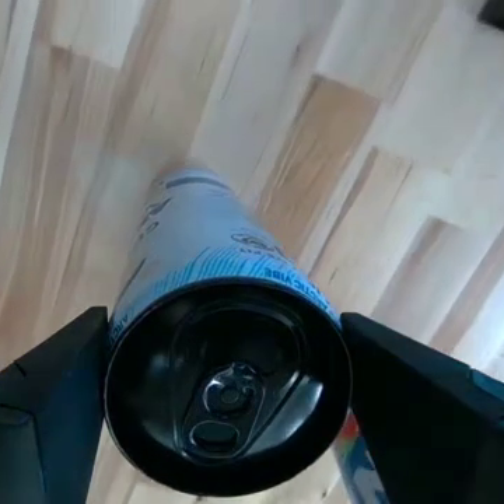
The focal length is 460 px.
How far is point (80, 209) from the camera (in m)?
0.246
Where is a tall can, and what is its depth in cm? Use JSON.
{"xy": [227, 387], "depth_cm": 9.6}
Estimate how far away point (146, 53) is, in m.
0.217
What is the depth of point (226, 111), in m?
0.227
